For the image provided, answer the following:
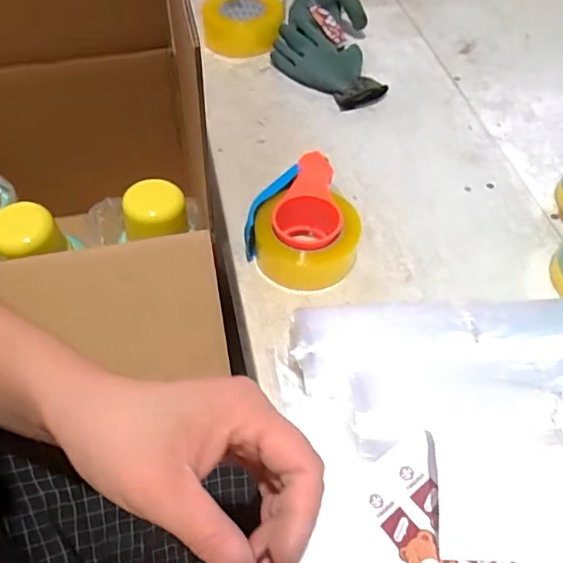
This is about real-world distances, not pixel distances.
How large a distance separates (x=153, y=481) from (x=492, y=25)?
1014 millimetres

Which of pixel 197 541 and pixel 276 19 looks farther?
pixel 276 19

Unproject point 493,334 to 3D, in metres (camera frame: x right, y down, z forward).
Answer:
(0.196, 0.053, 0.497)

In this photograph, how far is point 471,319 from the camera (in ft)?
1.68

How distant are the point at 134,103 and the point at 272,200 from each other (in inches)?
16.46

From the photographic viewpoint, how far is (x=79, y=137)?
921 millimetres

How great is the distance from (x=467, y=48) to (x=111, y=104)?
0.60m

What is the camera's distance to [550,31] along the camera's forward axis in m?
0.97

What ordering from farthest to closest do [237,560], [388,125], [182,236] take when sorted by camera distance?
[388,125], [182,236], [237,560]

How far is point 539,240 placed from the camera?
670mm

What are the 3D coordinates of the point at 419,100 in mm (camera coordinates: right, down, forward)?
(205, -269, 847)

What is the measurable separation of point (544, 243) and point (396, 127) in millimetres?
270

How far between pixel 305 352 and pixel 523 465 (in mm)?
203

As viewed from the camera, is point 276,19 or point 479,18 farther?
point 479,18

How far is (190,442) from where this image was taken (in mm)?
209

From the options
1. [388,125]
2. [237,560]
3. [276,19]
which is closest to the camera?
[237,560]

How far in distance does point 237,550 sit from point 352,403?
0.25m

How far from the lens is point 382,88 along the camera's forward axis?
842 mm

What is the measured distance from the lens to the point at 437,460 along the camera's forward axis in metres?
0.41

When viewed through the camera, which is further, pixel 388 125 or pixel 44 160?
pixel 44 160

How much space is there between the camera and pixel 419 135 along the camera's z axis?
2.585ft

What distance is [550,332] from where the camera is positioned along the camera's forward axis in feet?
1.64

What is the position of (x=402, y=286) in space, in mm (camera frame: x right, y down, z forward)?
(137, 10, 610)
